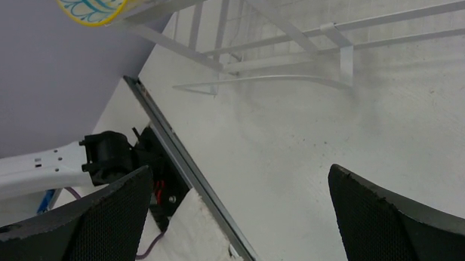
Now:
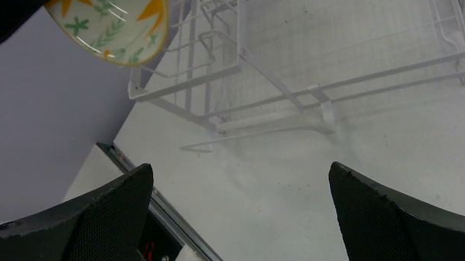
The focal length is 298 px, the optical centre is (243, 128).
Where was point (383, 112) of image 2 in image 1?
[426, 63]
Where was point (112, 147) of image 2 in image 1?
[137, 81]
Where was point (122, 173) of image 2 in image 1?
[143, 109]
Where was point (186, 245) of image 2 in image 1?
[193, 188]
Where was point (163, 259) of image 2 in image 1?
[170, 199]
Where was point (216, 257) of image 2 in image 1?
[219, 204]
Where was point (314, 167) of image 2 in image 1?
[329, 124]
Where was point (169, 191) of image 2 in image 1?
[182, 133]
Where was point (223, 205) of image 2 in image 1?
[230, 153]
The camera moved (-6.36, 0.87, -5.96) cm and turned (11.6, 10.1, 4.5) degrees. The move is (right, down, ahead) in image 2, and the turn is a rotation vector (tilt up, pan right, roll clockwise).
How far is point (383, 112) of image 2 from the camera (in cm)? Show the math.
Match in image 1: (426, 63)
Lens distortion: small
Without the rotation = (426, 63) rotated by (-11.6, -10.1, -4.5) degrees = (354, 117)
Parallax in x = 354 - 383 = -29 px
Pixels from centre = 354 - 243 = 111 px
Depth = (focal length * move right - pixels from centre * move ahead) / parallax = (298 * (-6.36) - 111 * (-5.96)) / (-29) = (-1895.28 - (-661.56)) / (-29) = -1233.72 / (-29) = 42.5 cm
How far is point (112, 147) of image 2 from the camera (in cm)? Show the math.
Match in image 1: (137, 81)
Lens distortion: small
Without the rotation = (137, 81) rotated by (-11.6, -10.1, -4.5) degrees = (73, 152)
Parallax in x = 73 - 112 = -39 px
Pixels from centre = 73 - 243 = -170 px
Depth = (focal length * move right - pixels from centre * move ahead) / parallax = (298 * (-6.36) - (-170) * (-5.96)) / (-39) = (-1895.28 - 1013.2) / (-39) = -2908.48 / (-39) = 74.6 cm
